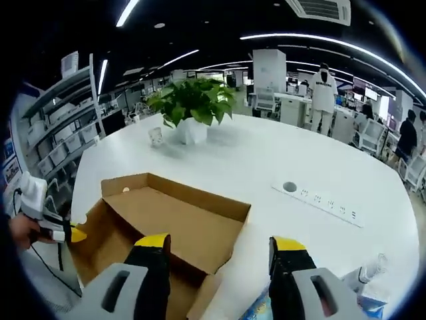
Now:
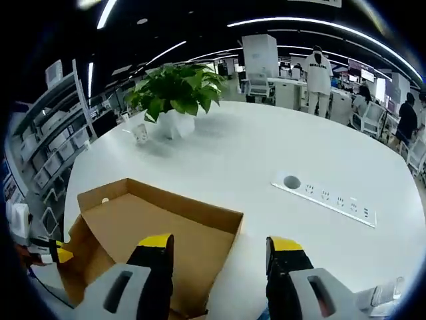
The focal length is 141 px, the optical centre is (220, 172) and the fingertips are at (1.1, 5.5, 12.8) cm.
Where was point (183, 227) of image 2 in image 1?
[197, 216]
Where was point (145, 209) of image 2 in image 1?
[163, 200]
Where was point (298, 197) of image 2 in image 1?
[294, 198]
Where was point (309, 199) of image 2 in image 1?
[304, 200]
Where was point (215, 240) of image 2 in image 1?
[225, 227]
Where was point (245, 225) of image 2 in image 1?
[251, 215]
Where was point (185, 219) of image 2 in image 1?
[199, 209]
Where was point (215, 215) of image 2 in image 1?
[227, 205]
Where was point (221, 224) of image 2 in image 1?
[231, 213]
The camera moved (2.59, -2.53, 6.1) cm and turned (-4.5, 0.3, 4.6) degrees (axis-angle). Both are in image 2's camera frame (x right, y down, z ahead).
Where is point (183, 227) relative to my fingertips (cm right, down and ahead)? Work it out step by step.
In image 1: (197, 216)
Lens distortion: too large to triangulate
Depth by eye ~ 22.5 cm
Right of the camera ~ -6.4 cm
Down from the camera ~ 9.6 cm
From the fingertips = (right, down, depth) - fingertips = (-6.4, 9.6, 22.5) - (1.1, 5.5, 12.8) = (-7.5, 4.1, 9.7) cm
Between the fingers? no
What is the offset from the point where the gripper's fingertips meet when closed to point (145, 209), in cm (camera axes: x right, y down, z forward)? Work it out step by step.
In image 1: (163, 200)
Lens distortion: too large to triangulate
Depth by eye ~ 25.9 cm
Right of the camera ~ -15.7 cm
Down from the camera ~ 7.7 cm
From the fingertips = (right, down, depth) - fingertips = (-15.7, 7.7, 25.9) - (1.1, 5.5, 12.8) = (-16.8, 2.2, 13.1) cm
Between the fingers? no
